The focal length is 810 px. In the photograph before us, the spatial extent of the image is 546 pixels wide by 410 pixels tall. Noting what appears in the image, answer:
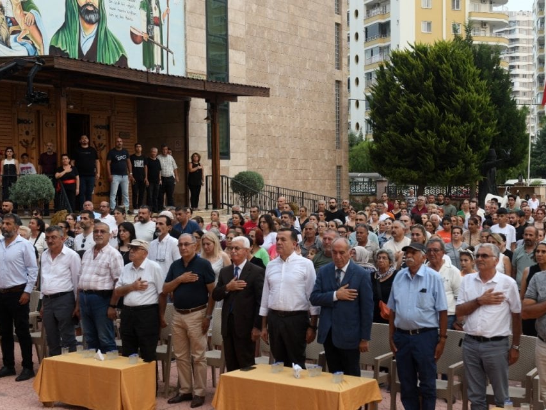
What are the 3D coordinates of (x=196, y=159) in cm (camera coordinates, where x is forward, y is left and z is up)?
(2214, 207, 124)

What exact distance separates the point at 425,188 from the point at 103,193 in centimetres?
1856

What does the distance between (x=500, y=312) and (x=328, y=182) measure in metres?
24.8

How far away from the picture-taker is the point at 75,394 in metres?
8.40

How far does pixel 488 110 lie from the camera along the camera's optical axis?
33625 millimetres

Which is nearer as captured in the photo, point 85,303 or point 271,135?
point 85,303

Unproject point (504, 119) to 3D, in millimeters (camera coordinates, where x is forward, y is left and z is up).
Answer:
(38232, -10934, 4044)

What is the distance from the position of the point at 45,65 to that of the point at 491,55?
94.7 feet

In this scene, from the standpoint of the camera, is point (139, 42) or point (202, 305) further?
point (139, 42)

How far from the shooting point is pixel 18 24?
1856cm

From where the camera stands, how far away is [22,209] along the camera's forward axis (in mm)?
16667

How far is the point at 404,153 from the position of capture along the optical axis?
33.7m

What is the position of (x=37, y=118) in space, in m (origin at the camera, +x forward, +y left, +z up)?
(21.24, 6.10, 2.25)

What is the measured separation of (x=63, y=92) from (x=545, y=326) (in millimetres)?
13952

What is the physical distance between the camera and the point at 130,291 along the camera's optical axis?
8722 millimetres

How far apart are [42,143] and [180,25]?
5232 millimetres

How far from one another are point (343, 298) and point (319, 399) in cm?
108

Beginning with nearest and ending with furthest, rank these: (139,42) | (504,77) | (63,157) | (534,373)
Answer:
(534,373)
(63,157)
(139,42)
(504,77)

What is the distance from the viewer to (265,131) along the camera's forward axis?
28.2 m

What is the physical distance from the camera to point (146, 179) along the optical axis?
20275 millimetres

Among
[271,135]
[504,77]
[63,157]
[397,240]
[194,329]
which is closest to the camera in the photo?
[194,329]

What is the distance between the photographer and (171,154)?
2449 cm

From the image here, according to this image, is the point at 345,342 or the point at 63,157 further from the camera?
the point at 63,157
